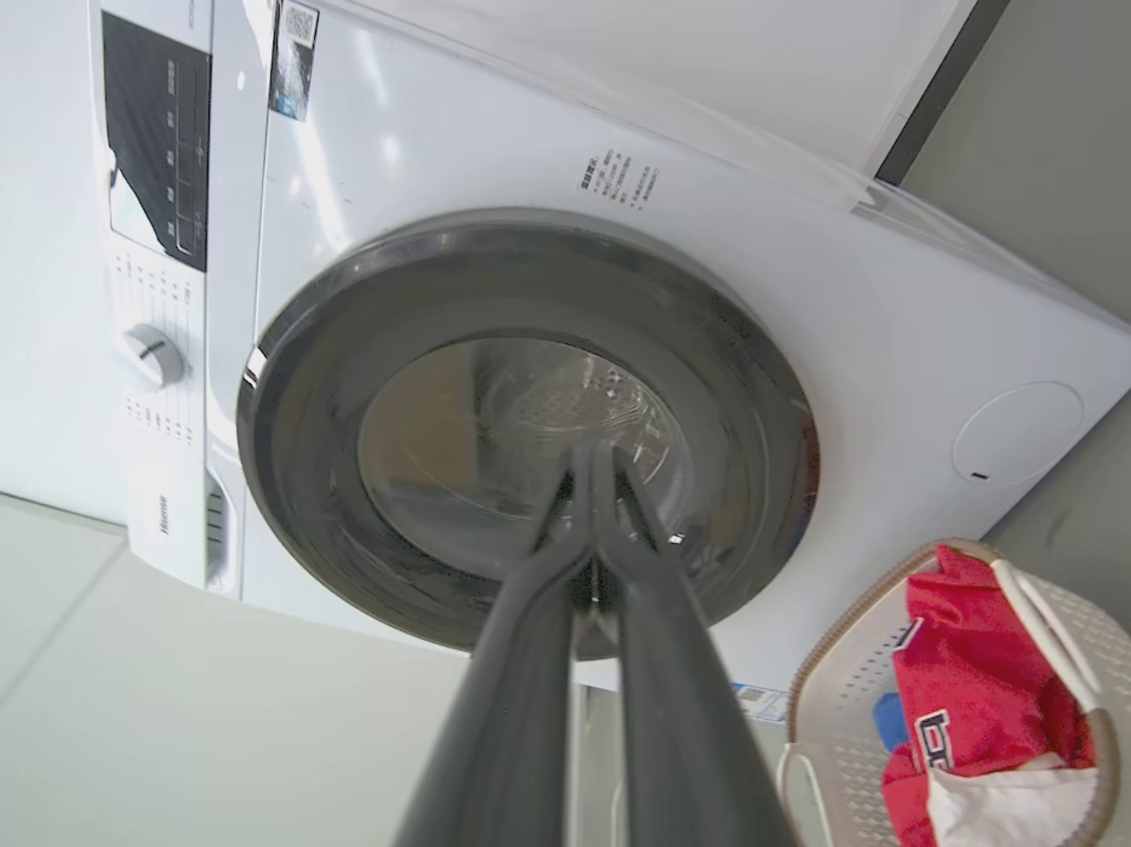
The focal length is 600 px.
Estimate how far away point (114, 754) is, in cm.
84.6
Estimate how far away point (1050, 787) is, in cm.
40.8
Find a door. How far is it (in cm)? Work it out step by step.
Location: (750, 400)
Edges: (244, 460), (803, 395)
Apparent size = sqrt((803 - 244)**2 + (460 - 395)**2) = 563 px
Actual size ~ 44.6 cm
Depth = focal length * actual size / apparent size = 600 * 44.6 / 563 = 47.5 cm
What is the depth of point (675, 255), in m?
0.403
